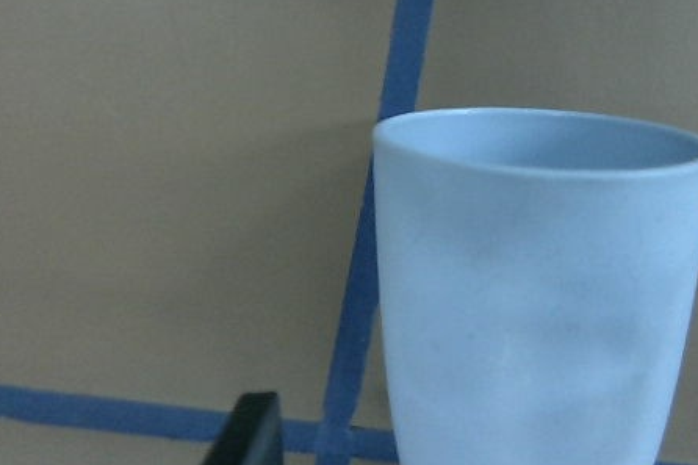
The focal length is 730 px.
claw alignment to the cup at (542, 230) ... Right by 0.3 in; up by 1.6 in.
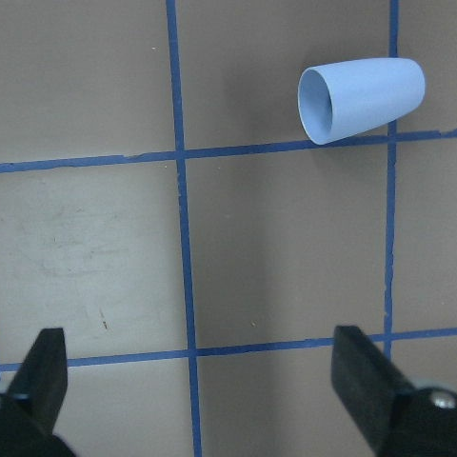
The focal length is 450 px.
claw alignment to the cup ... Right by 6.3 in; up by 4.1 in.
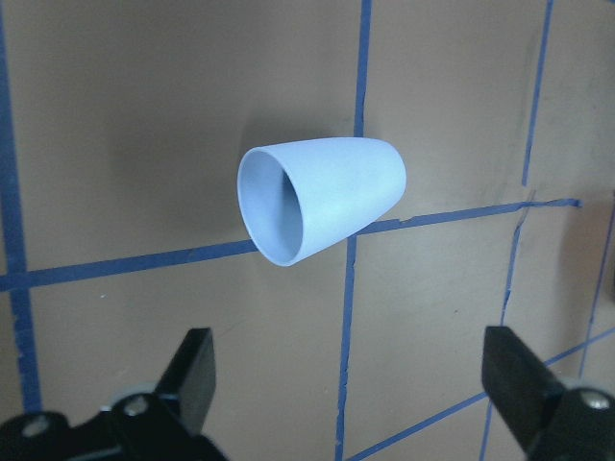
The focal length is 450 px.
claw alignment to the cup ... Left by 0.7 in; up by 1.5 in.
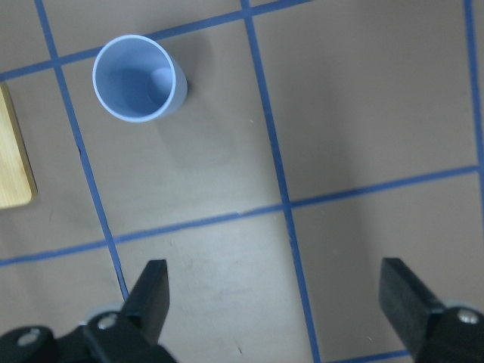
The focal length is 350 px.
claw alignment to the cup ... Left by 5.8 in; up by 3.9 in.
